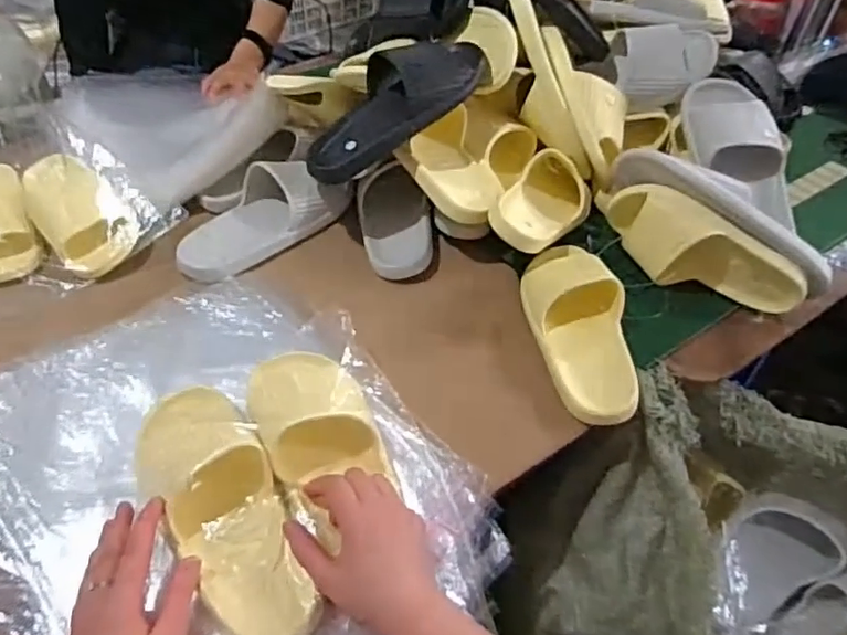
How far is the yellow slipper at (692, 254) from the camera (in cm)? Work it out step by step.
Opposite edges: (607, 197), (788, 312)
True span across the view: about 26.6 cm
Span in the image = sqrt((788 - 607)^2 + (312 - 197)^2) = 214 px
Focal length: about 620 px
Distance from the camera = focal length * true span / span in the image = 620 * 26.6 / 214 = 77.1 cm
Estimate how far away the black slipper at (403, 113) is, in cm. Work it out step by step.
Opposite edges: (307, 168), (473, 44)
True span across the view: about 26.7 cm
Span in the image = sqrt((473 - 307)^2 + (168 - 44)^2) = 207 px
Distance from the camera = focal length * true span / span in the image = 620 * 26.7 / 207 = 80.0 cm
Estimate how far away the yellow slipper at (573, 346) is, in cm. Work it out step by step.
Opposite edges: (567, 244), (594, 425)
True span across the view: about 21.2 cm
Span in the image = sqrt((594 - 567)^2 + (425 - 244)^2) = 183 px
Distance from the camera = focal length * true span / span in the image = 620 * 21.2 / 183 = 71.8 cm
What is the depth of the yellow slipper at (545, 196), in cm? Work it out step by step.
Opposite edges: (575, 166), (508, 246)
True span across the view: about 14.1 cm
Span in the image = sqrt((575 - 508)^2 + (246 - 166)^2) = 104 px
Distance from the camera = focal length * true span / span in the image = 620 * 14.1 / 104 = 84.1 cm
